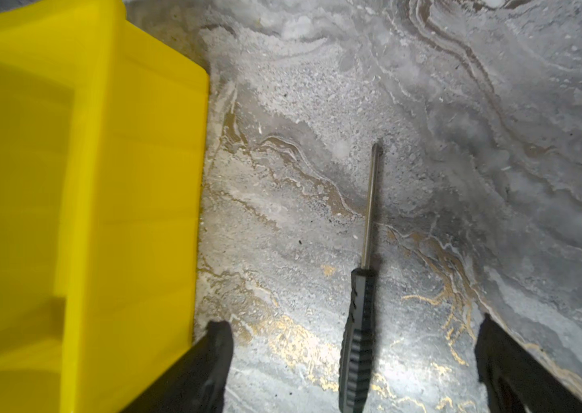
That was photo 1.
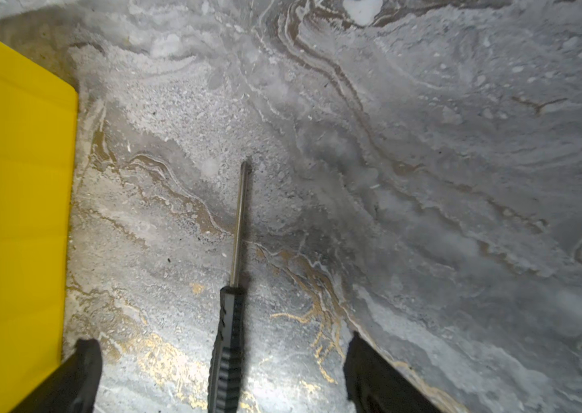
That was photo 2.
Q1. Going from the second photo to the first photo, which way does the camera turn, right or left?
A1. left

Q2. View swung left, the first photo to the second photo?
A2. no

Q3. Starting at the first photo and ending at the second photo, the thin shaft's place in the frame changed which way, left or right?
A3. left

